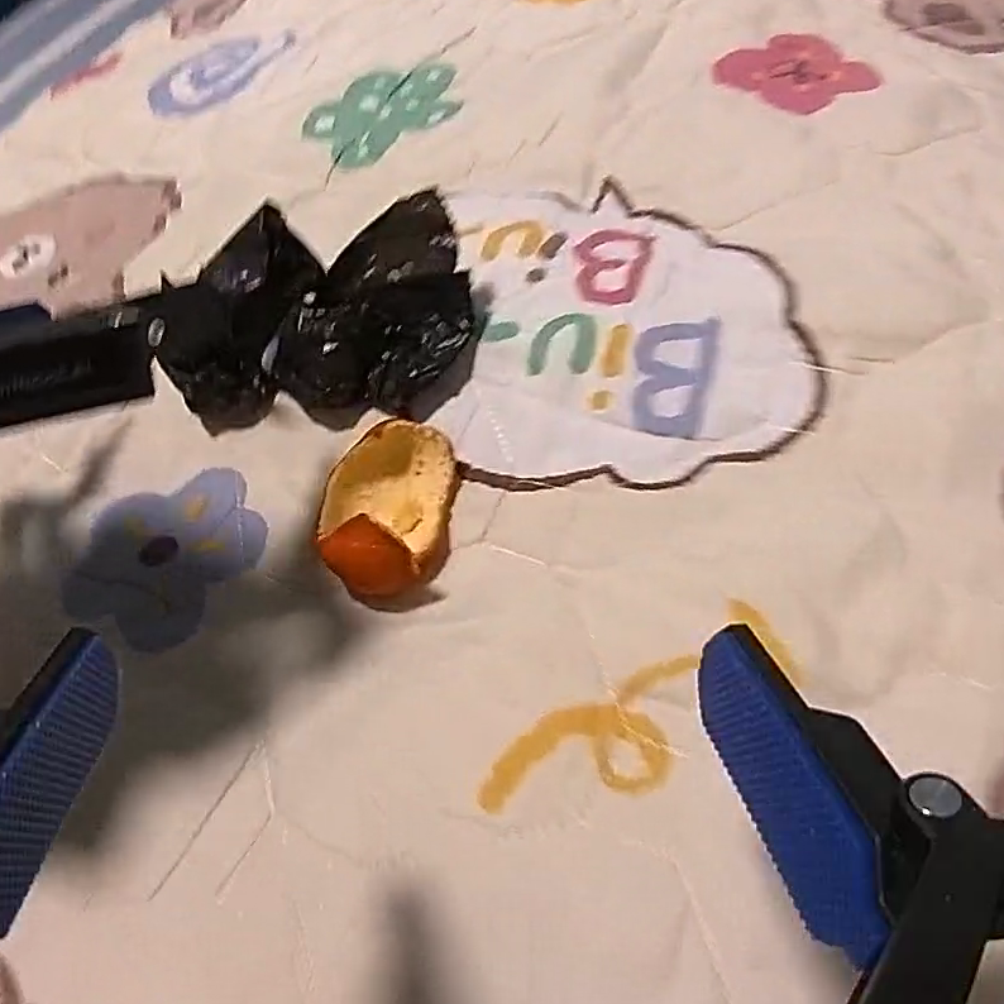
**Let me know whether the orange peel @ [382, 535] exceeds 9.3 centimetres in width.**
No

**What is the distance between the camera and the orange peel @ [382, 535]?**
21.7 centimetres

